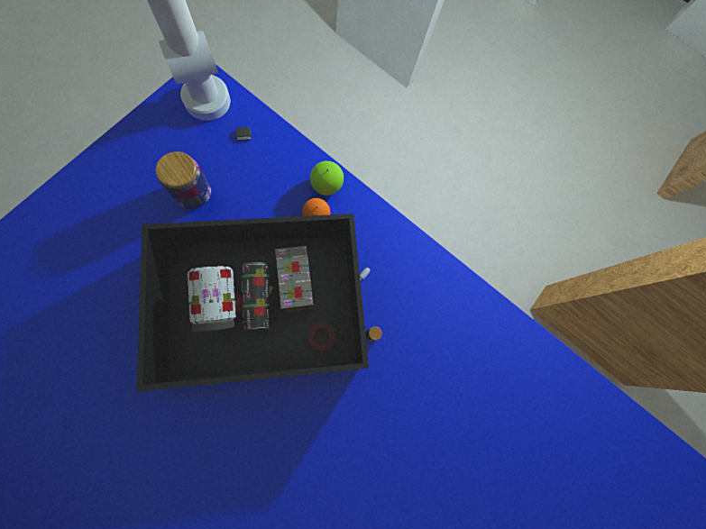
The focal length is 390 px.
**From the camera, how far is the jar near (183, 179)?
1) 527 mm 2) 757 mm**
2

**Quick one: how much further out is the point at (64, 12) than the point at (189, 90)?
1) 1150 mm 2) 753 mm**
1

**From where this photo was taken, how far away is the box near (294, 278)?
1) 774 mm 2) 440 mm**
1

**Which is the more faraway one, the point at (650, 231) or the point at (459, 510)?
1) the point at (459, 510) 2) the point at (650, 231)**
2

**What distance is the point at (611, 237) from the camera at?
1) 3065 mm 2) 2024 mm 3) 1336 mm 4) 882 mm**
2

